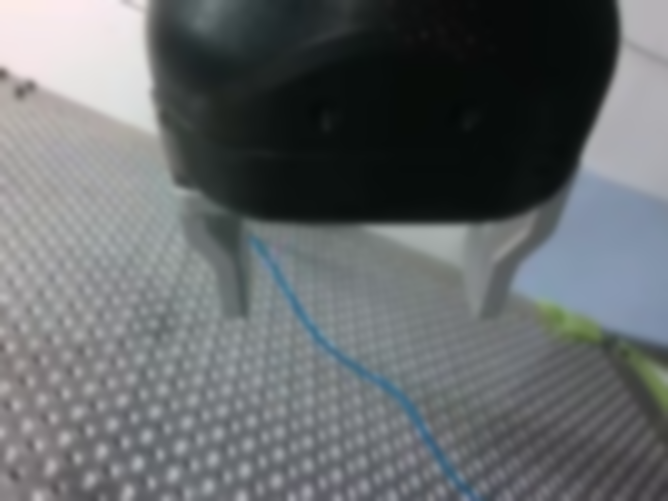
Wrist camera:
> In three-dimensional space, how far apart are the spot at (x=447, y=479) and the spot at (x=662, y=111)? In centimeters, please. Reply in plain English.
The spot at (x=662, y=111) lies at a distance from the spot at (x=447, y=479) of about 117.8cm.
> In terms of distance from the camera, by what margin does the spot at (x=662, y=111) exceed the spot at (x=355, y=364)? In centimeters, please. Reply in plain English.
The spot at (x=662, y=111) sits deeper in the scene than the spot at (x=355, y=364), by 83.9cm.
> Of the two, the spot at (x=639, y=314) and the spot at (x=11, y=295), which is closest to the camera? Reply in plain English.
When the spot at (x=639, y=314) and the spot at (x=11, y=295) are compared by distance to the camera, the closer is the spot at (x=11, y=295).
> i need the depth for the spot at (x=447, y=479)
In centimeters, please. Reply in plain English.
The spot at (x=447, y=479) sits 44.6cm from the camera.
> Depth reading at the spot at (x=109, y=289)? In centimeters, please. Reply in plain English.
Seen from the camera, the spot at (x=109, y=289) lies at a depth of 45.1cm.
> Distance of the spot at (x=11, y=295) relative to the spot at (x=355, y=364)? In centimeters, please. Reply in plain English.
The Euclidean distance from the spot at (x=355, y=364) to the spot at (x=11, y=295) measures 26.0cm.
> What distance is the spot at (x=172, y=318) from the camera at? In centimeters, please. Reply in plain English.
Measured from the camera, the spot at (x=172, y=318) is 45.6cm away.
